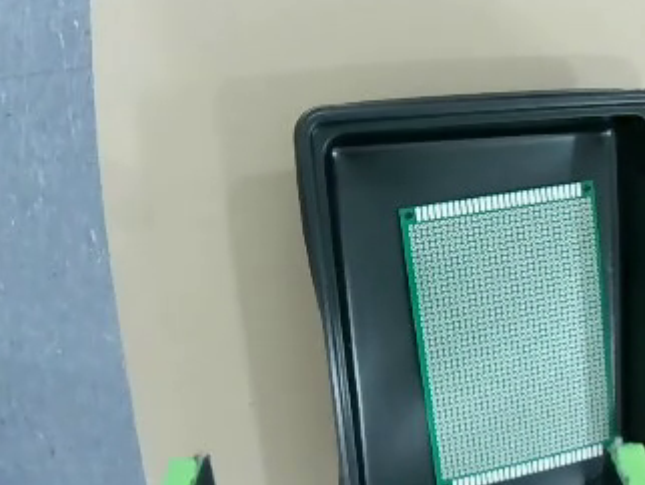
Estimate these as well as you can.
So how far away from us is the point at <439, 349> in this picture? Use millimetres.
276mm.
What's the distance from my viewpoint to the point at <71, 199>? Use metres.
1.110m.
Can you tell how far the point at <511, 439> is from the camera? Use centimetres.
28.3cm.
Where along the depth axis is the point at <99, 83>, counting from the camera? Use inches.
10.0in.
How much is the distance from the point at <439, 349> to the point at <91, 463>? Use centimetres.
105.7cm.
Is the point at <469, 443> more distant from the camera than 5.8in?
Yes.
